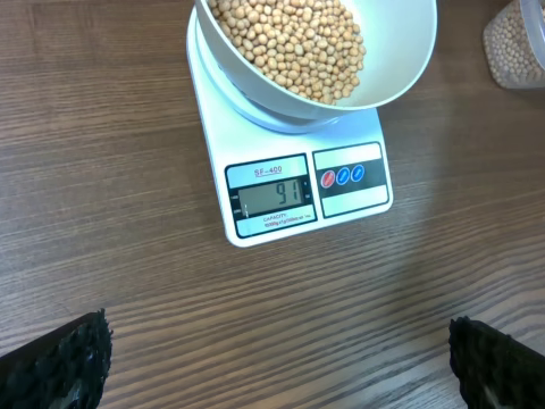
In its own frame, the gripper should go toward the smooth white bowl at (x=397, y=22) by 8.2 cm right and 7.5 cm up.
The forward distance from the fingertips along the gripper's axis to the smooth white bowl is 24.0 cm.
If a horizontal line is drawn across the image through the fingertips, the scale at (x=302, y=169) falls above it.
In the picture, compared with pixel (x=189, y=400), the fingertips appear higher.
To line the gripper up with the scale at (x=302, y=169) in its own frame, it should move 1.0 cm right and 3.2 cm down.
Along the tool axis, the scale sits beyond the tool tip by 20.5 cm.
